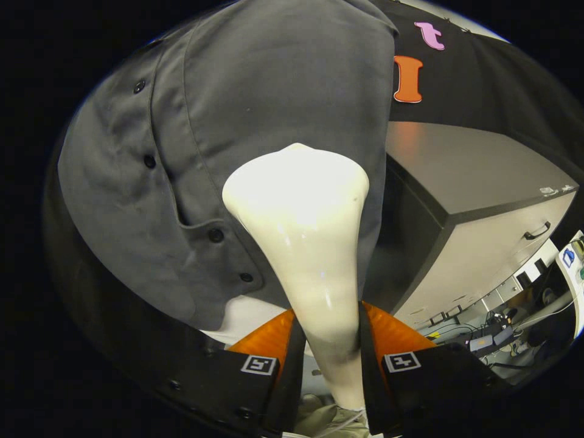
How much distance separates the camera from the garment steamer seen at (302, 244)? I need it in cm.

10.9

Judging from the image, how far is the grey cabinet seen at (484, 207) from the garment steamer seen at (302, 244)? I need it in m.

0.141

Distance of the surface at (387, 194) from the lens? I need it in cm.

19.6

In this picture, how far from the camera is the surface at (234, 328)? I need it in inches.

13.1

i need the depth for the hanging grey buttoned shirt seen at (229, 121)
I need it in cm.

12.9

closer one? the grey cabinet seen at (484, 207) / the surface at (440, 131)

grey cabinet seen at (484, 207)

